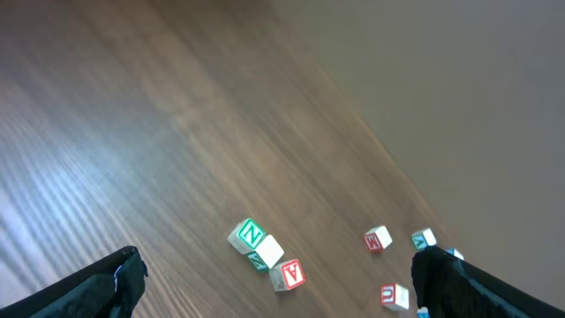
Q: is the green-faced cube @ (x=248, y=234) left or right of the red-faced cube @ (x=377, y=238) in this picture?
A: Left
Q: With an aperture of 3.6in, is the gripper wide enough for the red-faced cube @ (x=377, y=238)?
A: Yes
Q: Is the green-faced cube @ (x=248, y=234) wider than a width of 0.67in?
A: Yes
